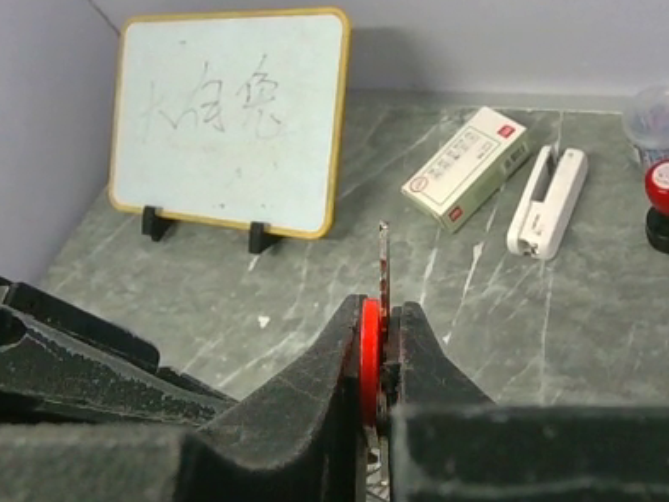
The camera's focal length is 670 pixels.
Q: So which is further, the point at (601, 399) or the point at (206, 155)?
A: the point at (206, 155)
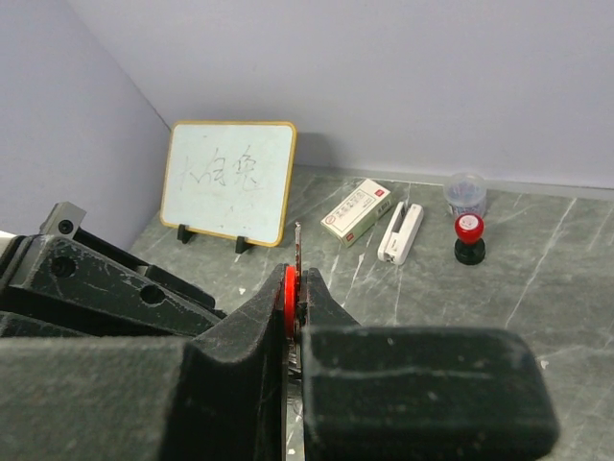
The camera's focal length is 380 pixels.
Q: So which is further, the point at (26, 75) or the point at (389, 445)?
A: the point at (26, 75)
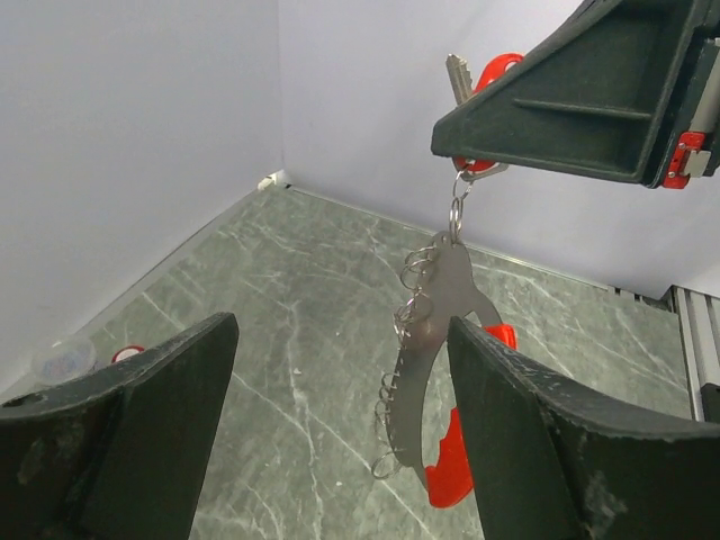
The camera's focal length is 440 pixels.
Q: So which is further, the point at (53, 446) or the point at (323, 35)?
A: the point at (323, 35)
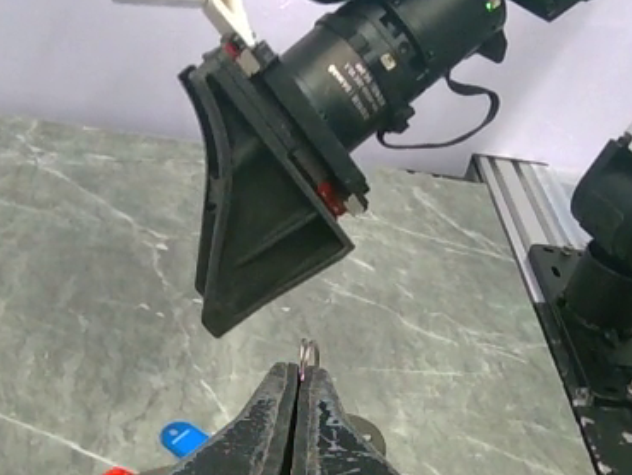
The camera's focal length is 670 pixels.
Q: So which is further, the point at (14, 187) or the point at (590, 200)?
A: the point at (14, 187)
